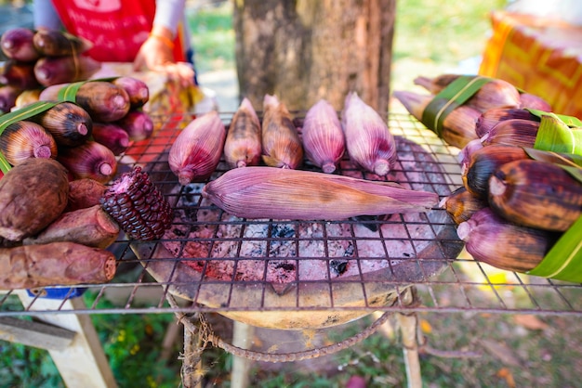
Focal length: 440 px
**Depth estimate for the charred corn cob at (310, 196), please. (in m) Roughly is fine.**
0.38 m

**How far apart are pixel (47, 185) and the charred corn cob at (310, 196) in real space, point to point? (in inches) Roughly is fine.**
8 in

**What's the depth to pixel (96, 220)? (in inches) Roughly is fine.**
13 in

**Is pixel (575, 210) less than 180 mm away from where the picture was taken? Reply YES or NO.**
NO

